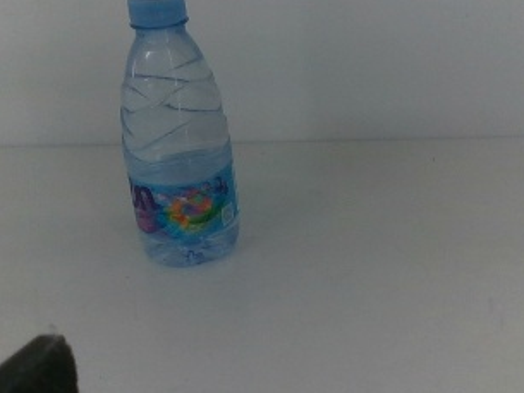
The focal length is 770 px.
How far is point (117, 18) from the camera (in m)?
0.624
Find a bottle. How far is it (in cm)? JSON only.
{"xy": [176, 136], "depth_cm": 44.8}
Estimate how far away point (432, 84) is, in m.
0.624
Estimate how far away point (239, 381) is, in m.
0.386
